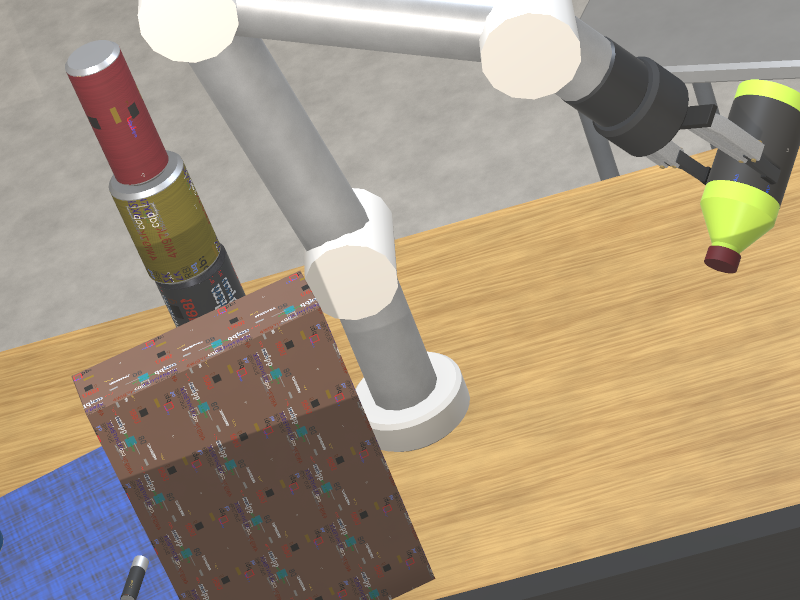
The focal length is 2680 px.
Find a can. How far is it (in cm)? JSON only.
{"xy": [168, 224], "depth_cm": 248.5}
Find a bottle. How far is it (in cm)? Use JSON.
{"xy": [742, 187], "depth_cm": 232.6}
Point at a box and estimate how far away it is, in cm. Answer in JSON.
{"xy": [254, 457], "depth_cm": 219.4}
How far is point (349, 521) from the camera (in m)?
2.259
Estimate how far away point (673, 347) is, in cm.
246.4
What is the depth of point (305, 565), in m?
2.268
